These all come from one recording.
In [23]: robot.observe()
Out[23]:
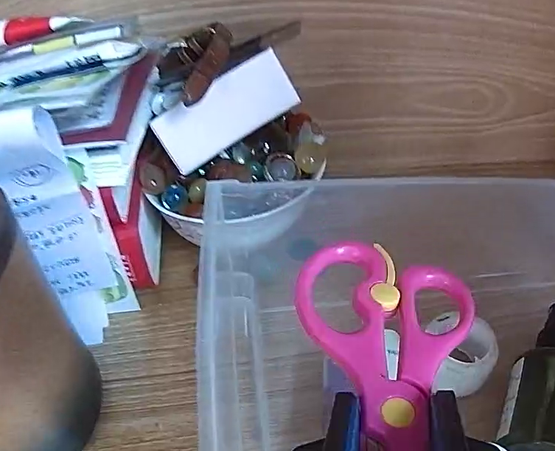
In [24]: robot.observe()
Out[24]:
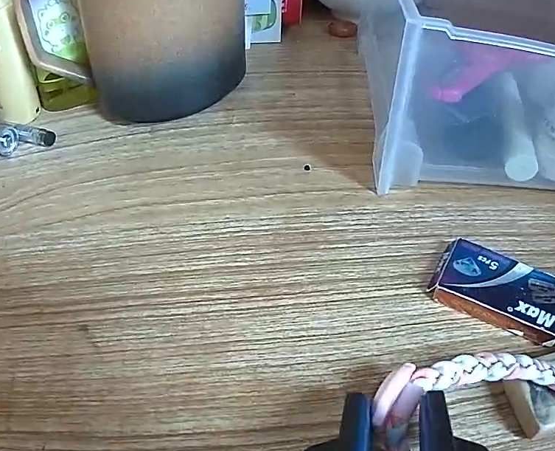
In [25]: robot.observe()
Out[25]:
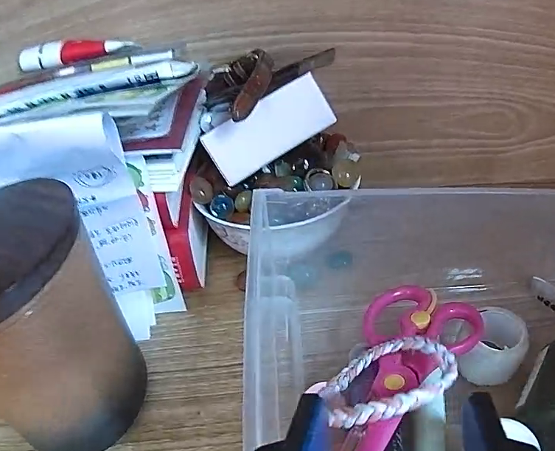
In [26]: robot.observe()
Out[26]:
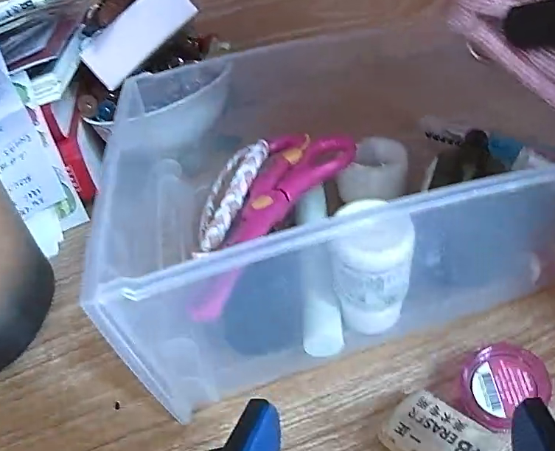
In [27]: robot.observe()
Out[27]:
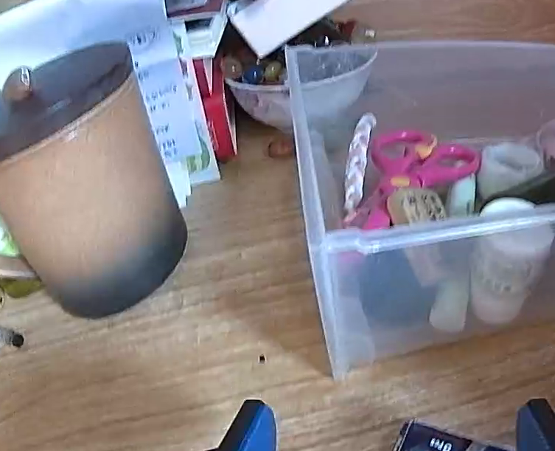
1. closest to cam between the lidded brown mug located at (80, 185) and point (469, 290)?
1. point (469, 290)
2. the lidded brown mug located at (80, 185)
1. point (469, 290)
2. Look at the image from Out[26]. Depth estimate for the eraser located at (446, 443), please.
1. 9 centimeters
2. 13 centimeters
2. 13 centimeters
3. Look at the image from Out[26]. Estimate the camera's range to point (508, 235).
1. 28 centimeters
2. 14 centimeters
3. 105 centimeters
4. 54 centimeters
2. 14 centimeters
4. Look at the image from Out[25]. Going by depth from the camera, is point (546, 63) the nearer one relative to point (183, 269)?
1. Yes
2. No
2. No
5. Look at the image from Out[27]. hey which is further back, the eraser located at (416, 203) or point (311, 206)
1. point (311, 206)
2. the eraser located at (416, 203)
2. the eraser located at (416, 203)
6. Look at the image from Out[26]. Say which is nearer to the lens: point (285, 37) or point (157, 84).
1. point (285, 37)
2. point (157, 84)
2. point (157, 84)
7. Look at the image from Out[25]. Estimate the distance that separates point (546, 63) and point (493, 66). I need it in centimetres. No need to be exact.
5 centimeters
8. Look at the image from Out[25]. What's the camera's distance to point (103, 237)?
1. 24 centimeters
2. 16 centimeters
1. 24 centimeters
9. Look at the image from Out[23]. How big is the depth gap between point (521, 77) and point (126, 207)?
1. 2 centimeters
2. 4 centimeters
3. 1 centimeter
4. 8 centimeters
4. 8 centimeters
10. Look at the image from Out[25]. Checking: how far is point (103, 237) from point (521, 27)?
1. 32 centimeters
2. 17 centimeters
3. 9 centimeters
1. 32 centimeters
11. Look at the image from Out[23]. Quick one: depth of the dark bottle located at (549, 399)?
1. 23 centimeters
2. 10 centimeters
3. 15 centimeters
3. 15 centimeters
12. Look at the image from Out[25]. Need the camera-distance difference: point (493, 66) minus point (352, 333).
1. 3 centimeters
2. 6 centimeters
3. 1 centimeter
2. 6 centimeters
